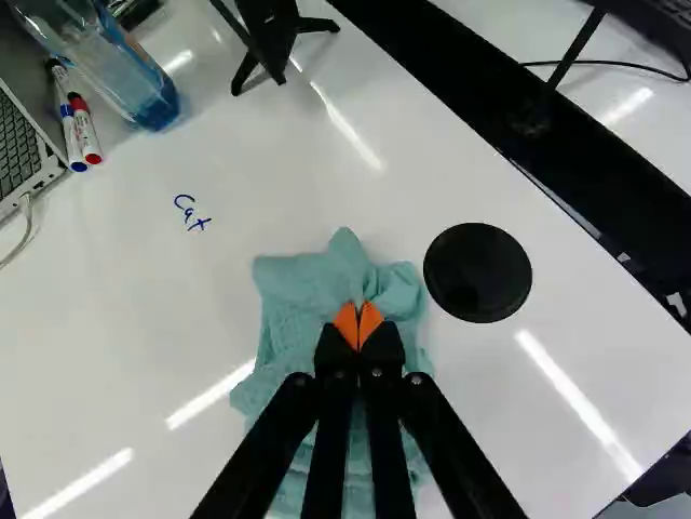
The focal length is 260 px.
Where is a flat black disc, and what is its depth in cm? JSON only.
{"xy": [478, 273], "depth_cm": 22.1}
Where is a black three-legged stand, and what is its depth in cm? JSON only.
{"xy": [265, 32], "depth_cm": 21.8}
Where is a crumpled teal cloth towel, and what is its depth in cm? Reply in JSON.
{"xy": [297, 281], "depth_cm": 20.1}
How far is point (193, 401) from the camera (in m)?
0.227
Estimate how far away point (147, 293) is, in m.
0.262
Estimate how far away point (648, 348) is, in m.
0.187
